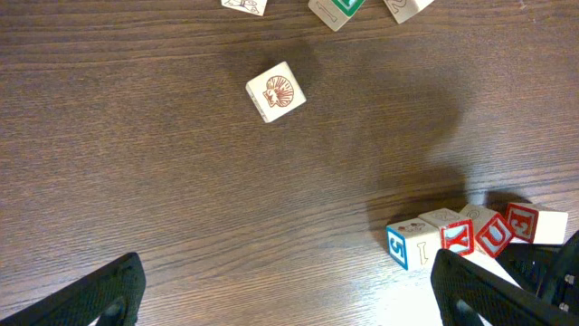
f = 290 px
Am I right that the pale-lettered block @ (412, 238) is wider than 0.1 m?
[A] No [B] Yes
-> [A] No
